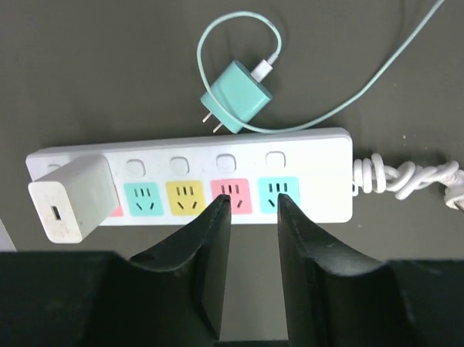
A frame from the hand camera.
Q1. Sweeping the plug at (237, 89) away from the white adapter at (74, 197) means moving it which way in the image, left or right? Return JSON.
A1. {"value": "right"}

Q2. Reading the photo row by row from the top, which of the plug or the white adapter would you reach first? Return JSON.
A2. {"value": "the plug"}

Q3. If a laser pointer's dot moved from the white adapter to the power strip on a screen displaying this picture, would it travel right or left? Return JSON.
A3. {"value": "right"}

Q4. Drawing a vertical divider line midway between the power strip and the plug, which side of it is the plug on, left or right? Return JSON.
A4. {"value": "right"}

Q5. If y counts upward from the bottom of the image, does min(y of the plug, y of the power strip) equal the y of the plug? Return JSON.
A5. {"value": "no"}

